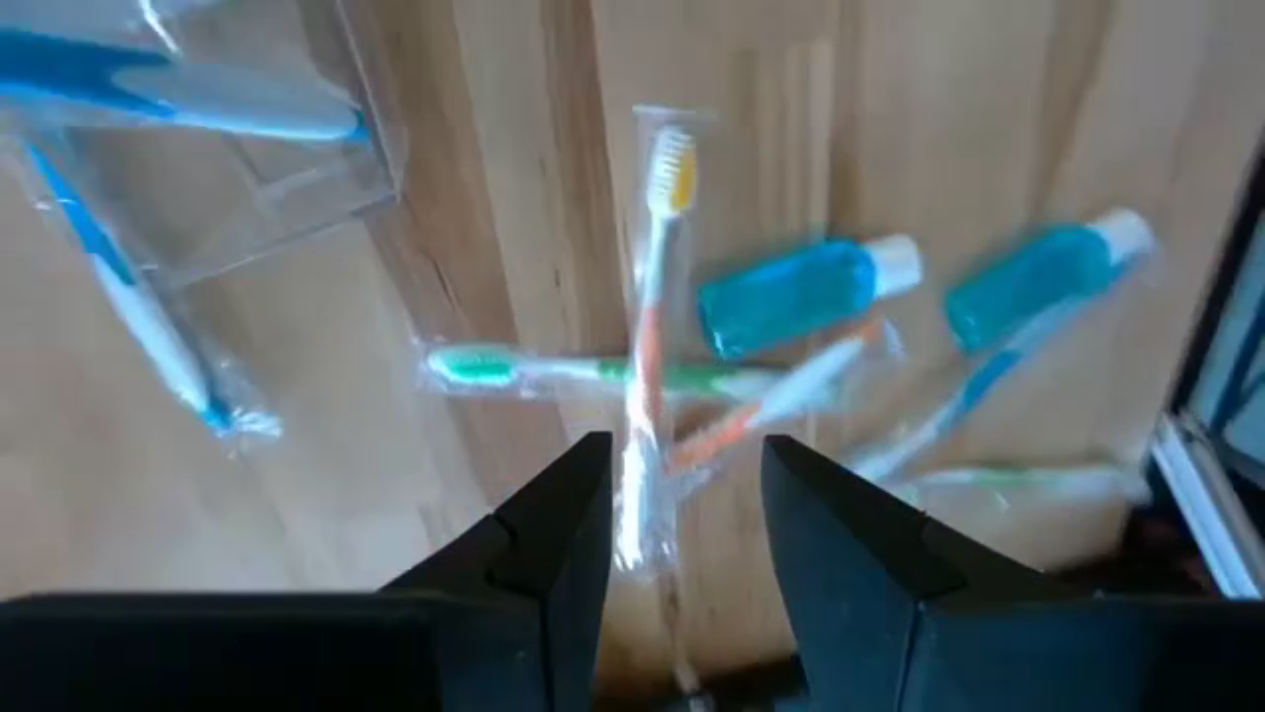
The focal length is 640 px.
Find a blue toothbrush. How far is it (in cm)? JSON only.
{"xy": [64, 72], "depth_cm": 12.3}
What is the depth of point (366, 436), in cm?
25.2
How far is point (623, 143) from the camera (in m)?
0.228
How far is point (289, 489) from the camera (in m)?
0.253
